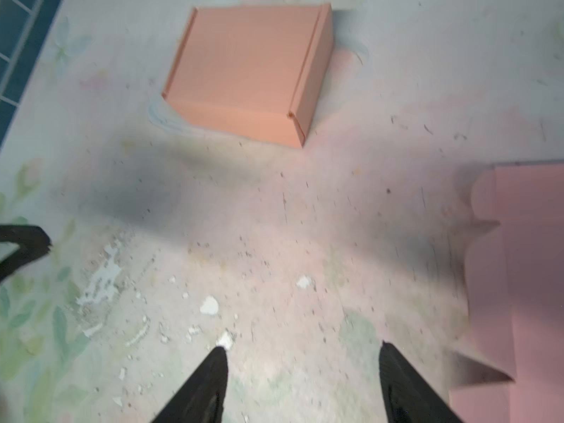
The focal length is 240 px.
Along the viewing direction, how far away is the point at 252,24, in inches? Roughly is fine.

10 in

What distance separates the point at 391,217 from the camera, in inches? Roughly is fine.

8 in

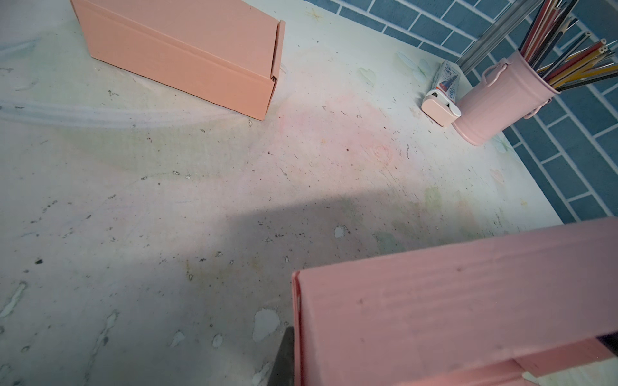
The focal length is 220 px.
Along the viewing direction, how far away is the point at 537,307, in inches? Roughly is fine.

3 in

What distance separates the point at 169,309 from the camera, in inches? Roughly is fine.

5 in

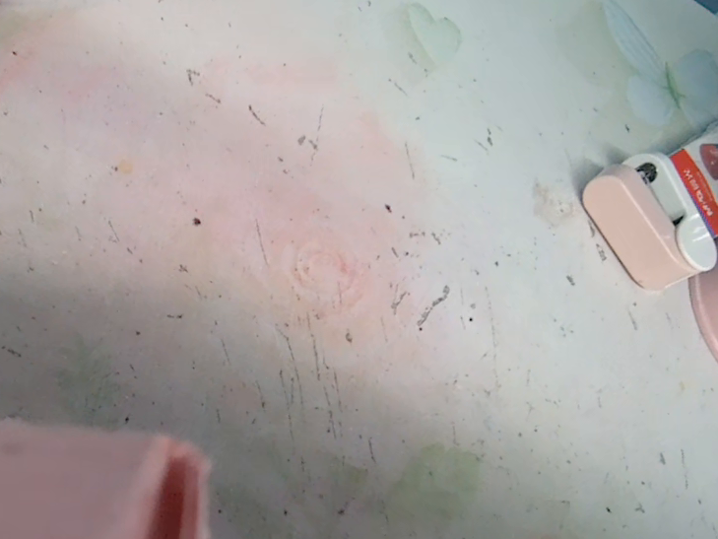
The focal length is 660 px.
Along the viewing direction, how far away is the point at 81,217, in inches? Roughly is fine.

9 in

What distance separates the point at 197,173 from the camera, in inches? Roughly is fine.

11 in

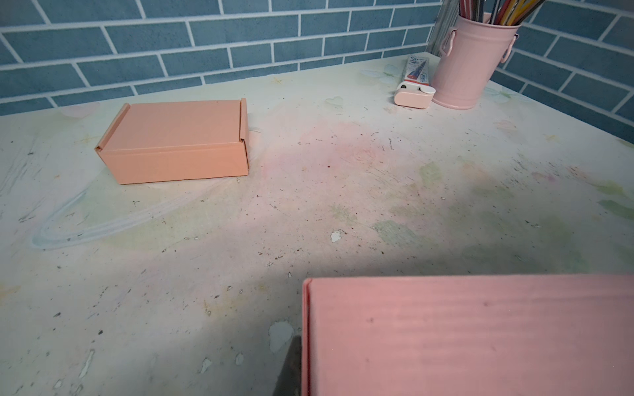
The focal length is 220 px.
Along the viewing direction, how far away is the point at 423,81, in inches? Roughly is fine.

18 in

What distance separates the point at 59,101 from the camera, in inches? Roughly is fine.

15 in

